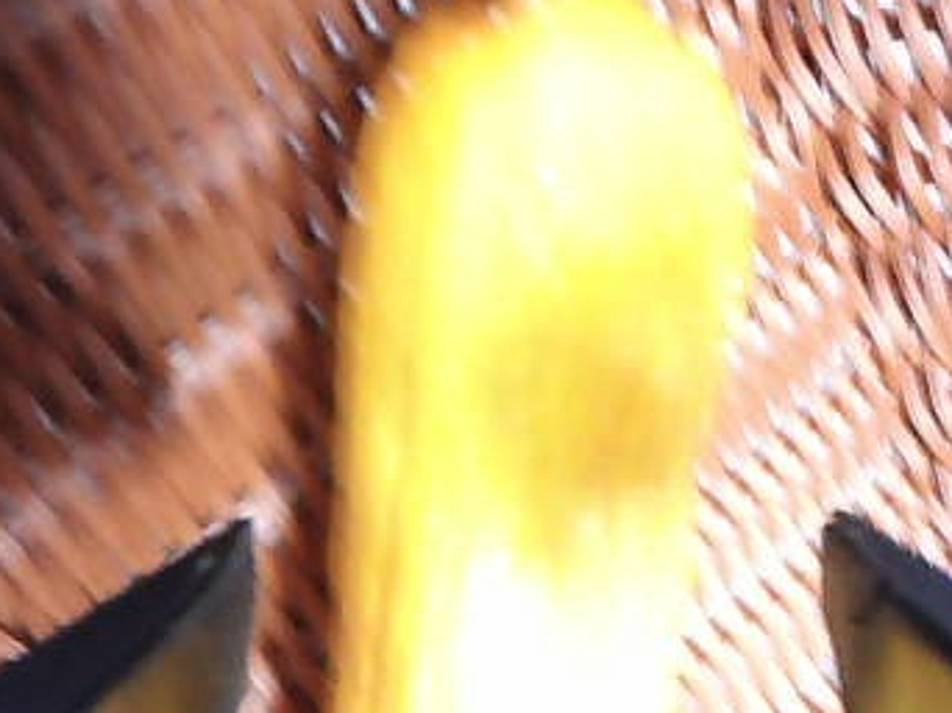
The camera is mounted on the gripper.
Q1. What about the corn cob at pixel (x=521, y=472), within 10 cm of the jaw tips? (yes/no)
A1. Yes.

